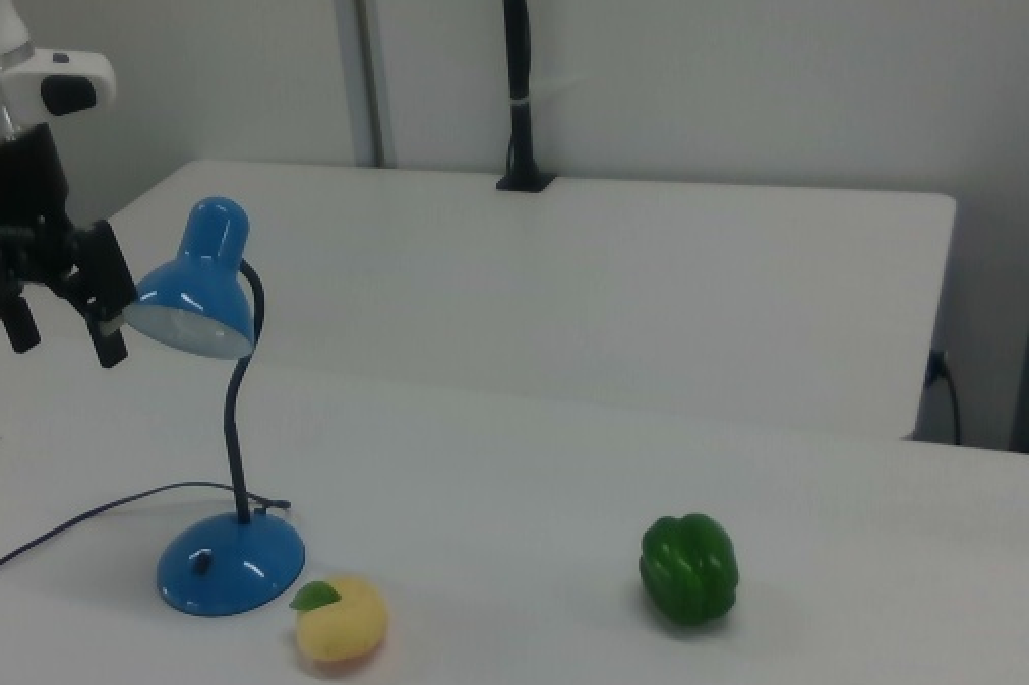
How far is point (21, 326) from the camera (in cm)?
90.5
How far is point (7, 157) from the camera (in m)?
0.78
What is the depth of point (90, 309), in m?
0.83
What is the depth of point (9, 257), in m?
0.84
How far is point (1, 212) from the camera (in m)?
0.80
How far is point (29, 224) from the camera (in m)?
0.82
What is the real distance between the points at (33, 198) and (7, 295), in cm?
11.5
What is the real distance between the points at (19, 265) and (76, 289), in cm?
5.0
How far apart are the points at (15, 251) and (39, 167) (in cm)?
7.1
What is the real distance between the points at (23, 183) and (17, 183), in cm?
0.4
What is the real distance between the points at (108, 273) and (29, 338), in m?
0.13
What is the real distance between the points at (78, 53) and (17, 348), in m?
0.22
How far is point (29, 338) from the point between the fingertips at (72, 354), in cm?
4.4
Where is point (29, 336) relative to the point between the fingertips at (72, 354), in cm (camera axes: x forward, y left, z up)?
2.0, 3.7, 1.5
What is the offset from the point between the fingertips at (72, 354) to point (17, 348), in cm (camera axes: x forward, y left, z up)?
1.3, 4.4, 0.5
